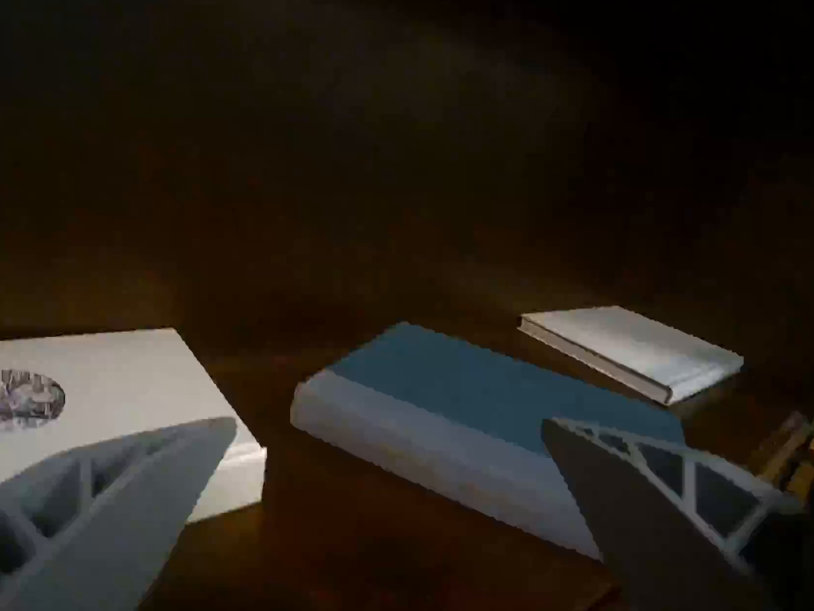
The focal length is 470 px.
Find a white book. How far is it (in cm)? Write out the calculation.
Pixel: (654, 359)
Edge pixels: (535, 312), (714, 384)
Apparent size = √((714 − 535)² + (384 − 312)²) = 193 px
Real size ≈ 21.3 cm
Distance from the camera = focal length × real size ÷ apparent size = 470 × 21.3 ÷ 193 = 51.9 cm
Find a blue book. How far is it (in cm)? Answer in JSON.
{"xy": [446, 413], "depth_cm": 29.5}
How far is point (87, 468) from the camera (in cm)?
7.7
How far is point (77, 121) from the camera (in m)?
0.263
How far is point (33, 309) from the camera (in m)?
0.284
